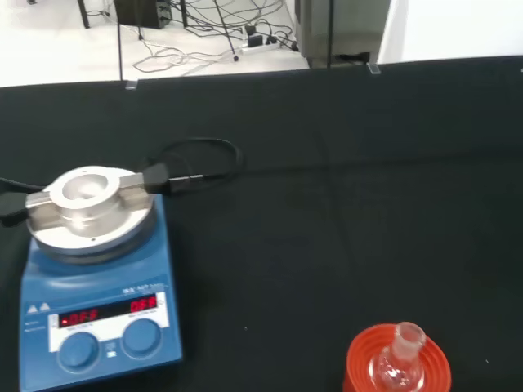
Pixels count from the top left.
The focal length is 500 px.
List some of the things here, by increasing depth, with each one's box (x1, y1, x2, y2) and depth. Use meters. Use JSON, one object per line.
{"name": "clear glass flask", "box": [369, 322, 427, 392], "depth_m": 0.456}
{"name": "orange plastic holder", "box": [343, 324, 451, 392], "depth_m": 0.492}
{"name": "blue hotplate stirrer", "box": [20, 167, 182, 392], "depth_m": 0.537}
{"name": "white power strip", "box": [240, 42, 280, 55], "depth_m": 2.713}

